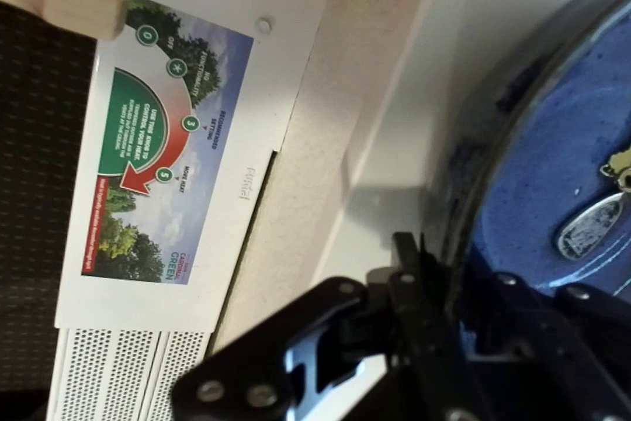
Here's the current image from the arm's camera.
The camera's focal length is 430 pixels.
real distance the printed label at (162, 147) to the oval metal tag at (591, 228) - 27.0cm
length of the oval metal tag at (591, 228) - 3.5cm
